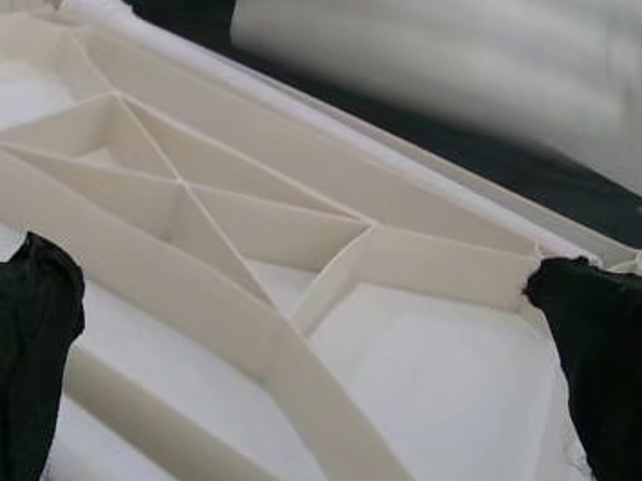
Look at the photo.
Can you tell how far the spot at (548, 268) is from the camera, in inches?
4.2 in.
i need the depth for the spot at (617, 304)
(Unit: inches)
3.5 in.
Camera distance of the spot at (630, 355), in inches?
3.3 in.
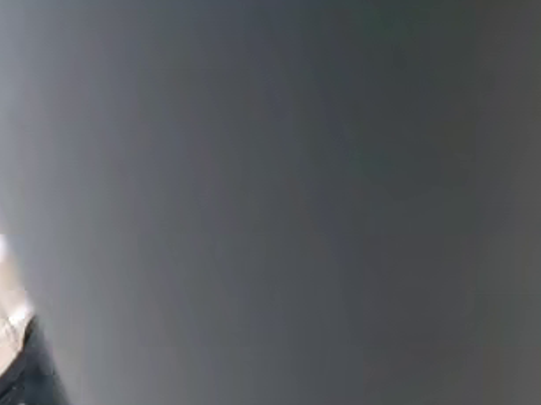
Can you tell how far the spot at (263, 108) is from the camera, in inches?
1.8 in.
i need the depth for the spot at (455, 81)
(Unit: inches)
1.7 in.
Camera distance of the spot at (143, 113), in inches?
1.8 in.
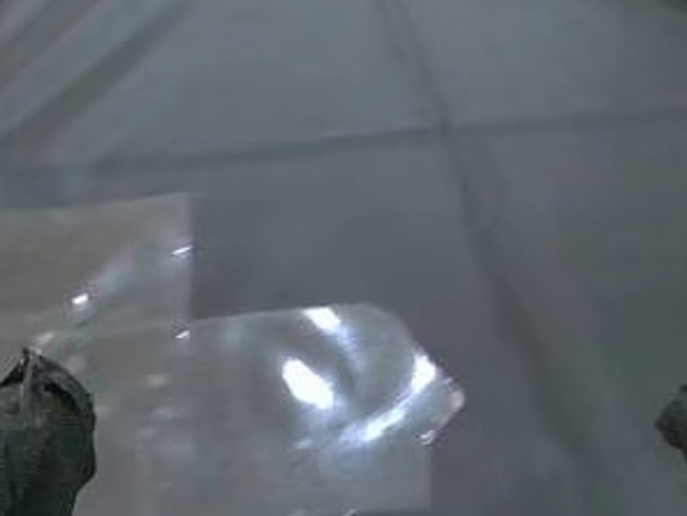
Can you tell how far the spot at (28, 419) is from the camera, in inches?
3.3 in.
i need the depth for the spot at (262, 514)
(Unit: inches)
7.8 in.
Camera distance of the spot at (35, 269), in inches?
10.1 in.
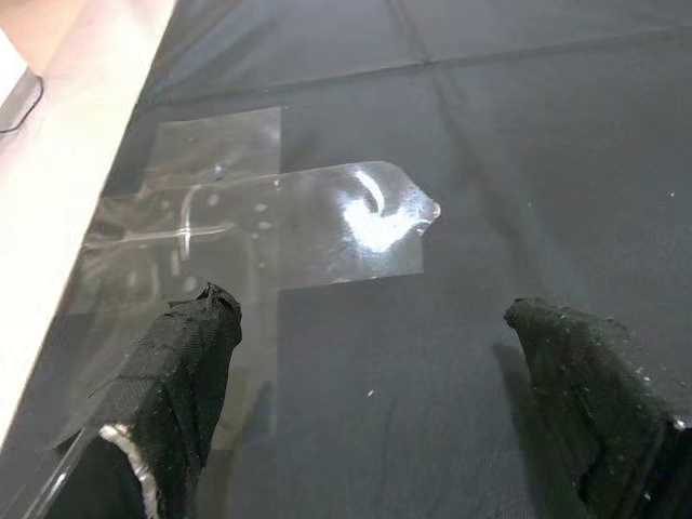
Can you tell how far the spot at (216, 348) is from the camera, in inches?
3.4 in.
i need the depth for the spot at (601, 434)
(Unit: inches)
2.7 in.
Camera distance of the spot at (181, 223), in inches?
7.0 in.
